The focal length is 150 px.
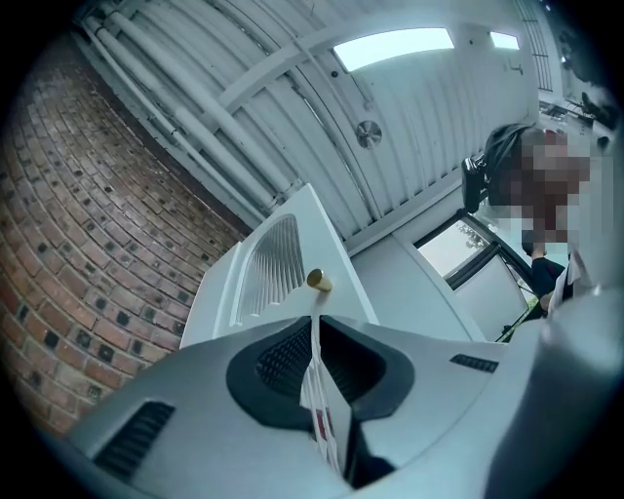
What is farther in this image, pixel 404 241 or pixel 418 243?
pixel 418 243

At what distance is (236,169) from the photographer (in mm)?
828

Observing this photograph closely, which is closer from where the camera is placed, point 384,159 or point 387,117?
point 387,117

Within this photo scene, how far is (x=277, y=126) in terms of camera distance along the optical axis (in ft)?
3.268

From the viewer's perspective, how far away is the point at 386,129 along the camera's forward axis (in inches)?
43.05

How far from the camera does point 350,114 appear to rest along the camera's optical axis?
998 mm

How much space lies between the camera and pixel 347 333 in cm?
7.7

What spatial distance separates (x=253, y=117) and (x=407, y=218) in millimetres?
1856

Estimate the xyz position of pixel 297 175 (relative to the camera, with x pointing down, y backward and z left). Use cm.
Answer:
(-66.1, -129.9, 13.5)

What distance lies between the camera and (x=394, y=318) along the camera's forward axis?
112.3 cm

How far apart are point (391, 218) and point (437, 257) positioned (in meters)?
0.769

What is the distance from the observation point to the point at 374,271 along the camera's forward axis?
1.520m

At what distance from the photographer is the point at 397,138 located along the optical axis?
115.7 cm

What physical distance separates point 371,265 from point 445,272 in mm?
896

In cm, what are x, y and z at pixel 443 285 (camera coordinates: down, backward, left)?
(33.7, -101.5, -113.6)

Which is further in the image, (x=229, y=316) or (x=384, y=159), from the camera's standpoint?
(x=384, y=159)

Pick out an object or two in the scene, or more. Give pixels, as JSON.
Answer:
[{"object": "knob", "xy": [319, 283]}]

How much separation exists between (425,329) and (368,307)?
51.62 inches
